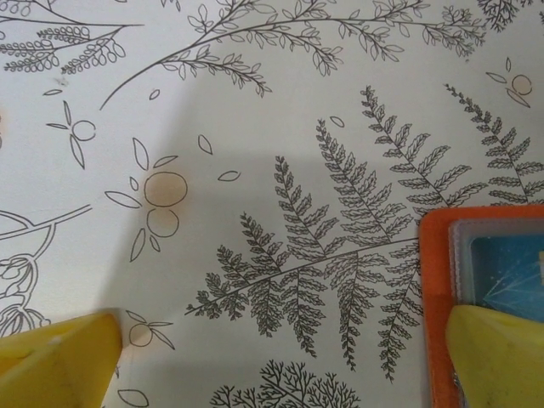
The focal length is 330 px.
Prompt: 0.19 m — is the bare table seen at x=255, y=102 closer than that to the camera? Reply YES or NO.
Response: YES

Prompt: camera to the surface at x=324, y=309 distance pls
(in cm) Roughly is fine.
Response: 10 cm

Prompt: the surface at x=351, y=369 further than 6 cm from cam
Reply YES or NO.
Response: YES

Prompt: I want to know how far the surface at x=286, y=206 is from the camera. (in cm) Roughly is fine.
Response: 10 cm

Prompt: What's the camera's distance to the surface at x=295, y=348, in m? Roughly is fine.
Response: 0.10 m

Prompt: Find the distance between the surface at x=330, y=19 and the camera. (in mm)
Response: 110 mm

